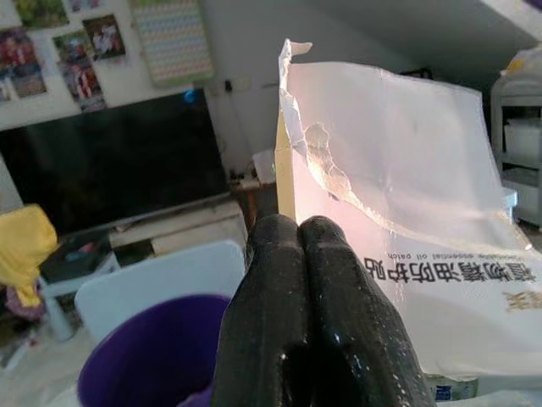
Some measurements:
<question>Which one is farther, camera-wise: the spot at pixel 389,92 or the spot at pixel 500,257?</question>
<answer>spot at pixel 389,92</answer>
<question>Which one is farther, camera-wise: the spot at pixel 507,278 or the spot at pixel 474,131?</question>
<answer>spot at pixel 474,131</answer>
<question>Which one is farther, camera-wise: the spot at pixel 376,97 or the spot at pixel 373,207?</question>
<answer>spot at pixel 376,97</answer>
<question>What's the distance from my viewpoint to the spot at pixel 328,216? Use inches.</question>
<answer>4.9</answer>
